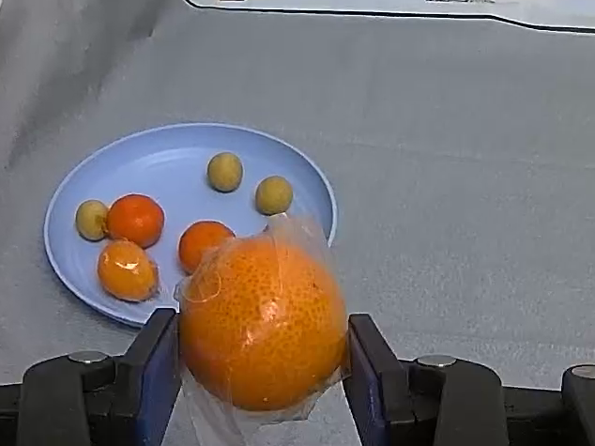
- Would carrying the orange fruit near (262, 328) to the plate near (163, 162) move it farther from the camera or closer to the camera?
= farther
- Judging by the image, which way, down or up, should the orange fruit near (262, 328) go to reach the plate near (163, 162)?
= up
- Left or right: which way does the plate near (163, 162) travel to reach the orange fruit near (262, 328) in this shot?
= right
- I need to know whether the orange fruit near (262, 328) is narrow enough for fingers that open to 2.9 in. Is it?
= yes
